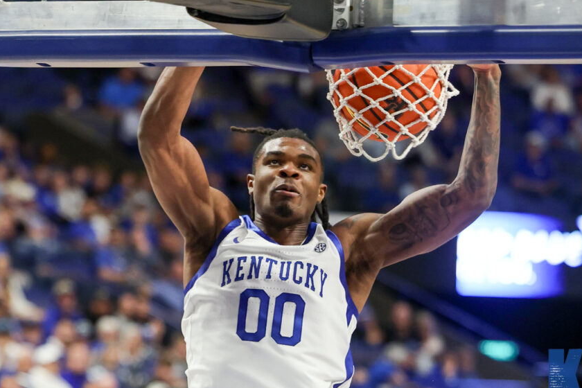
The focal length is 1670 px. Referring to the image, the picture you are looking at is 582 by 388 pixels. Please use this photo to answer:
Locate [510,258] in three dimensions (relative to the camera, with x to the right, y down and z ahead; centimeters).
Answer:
(197, 57, 1496)

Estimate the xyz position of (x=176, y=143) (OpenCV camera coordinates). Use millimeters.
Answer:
(-368, -161, 5361)

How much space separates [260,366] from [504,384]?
906 centimetres

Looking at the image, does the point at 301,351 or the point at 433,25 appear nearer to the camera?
the point at 433,25

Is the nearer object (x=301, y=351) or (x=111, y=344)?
(x=301, y=351)

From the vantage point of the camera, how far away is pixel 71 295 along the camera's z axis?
1360cm

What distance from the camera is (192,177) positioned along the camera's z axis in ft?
18.1

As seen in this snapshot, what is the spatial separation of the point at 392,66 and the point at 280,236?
3.97 ft

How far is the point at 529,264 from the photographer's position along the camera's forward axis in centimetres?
1496

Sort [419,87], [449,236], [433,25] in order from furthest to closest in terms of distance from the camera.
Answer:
[449,236], [419,87], [433,25]

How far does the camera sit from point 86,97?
53.6 feet

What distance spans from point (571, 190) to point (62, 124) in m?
4.97

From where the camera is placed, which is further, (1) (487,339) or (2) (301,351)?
(1) (487,339)

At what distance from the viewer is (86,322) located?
13353 mm

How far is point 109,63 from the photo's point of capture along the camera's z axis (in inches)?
168

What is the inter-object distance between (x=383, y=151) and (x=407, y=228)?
8622 millimetres

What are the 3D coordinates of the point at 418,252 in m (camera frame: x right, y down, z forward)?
(0.46, 0.21, 6.06)

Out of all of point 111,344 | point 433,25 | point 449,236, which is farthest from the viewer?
point 111,344

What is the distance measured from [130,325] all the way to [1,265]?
1231 mm

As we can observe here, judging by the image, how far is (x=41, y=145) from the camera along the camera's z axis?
1582 cm

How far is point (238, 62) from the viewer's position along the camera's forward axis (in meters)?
4.12

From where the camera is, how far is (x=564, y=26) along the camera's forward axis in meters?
3.82

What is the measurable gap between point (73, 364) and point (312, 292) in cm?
727
